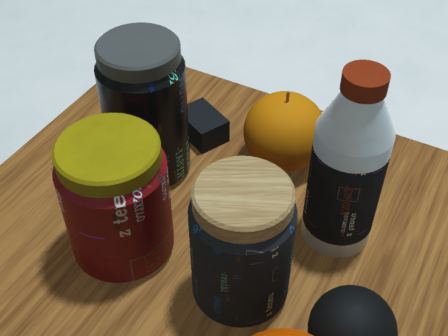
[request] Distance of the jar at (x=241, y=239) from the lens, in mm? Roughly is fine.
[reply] Approx. 346 mm
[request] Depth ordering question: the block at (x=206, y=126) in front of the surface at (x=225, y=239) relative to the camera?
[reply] No
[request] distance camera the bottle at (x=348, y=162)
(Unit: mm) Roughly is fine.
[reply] Approx. 389 mm
